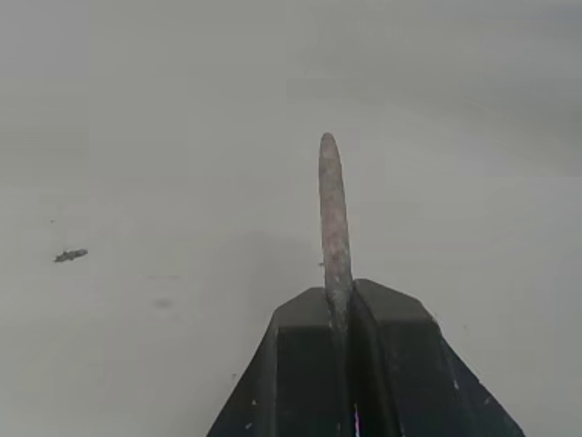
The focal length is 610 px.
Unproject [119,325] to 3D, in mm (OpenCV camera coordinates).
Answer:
(-37, 23, 128)

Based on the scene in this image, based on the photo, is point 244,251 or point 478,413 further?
point 244,251

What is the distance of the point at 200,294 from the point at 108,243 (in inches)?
1.01

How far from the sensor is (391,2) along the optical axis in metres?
0.221

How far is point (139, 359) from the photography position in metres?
0.123

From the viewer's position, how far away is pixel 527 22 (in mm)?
224

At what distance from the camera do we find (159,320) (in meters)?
0.129

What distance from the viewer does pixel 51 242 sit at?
0.456 ft

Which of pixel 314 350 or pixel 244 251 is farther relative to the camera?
pixel 244 251

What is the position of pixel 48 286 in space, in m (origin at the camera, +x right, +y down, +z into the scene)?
(-0.053, 0.015, 0.132)

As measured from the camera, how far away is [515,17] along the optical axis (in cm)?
22.5

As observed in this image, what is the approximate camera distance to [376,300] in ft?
0.276

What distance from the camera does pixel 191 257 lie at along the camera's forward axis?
0.140 meters

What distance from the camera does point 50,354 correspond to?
12.2 cm

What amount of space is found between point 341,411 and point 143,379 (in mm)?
67

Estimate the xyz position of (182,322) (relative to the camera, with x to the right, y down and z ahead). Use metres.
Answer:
(-0.023, 0.022, 0.129)

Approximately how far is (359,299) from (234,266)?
59 millimetres

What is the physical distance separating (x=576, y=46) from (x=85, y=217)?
17.8 cm
